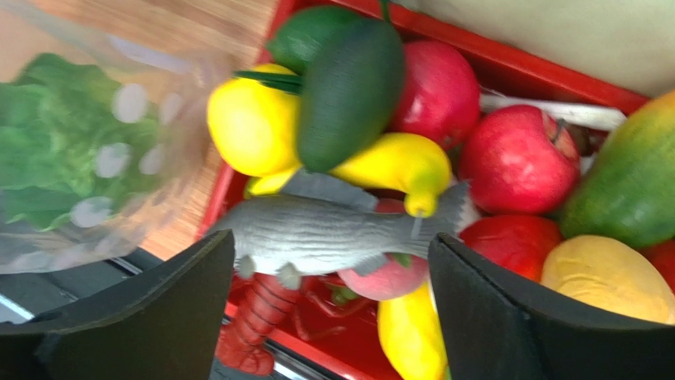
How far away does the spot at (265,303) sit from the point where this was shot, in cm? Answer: Roughly 32.2 cm.
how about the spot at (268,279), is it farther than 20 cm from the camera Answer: Yes.
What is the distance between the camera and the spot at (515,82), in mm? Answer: Roughly 298 mm.
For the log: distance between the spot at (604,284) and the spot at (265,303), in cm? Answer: Roughly 23.1 cm.
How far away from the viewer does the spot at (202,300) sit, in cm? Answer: Roughly 11.4 cm.
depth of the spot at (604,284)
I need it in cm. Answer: Roughly 19.5 cm.
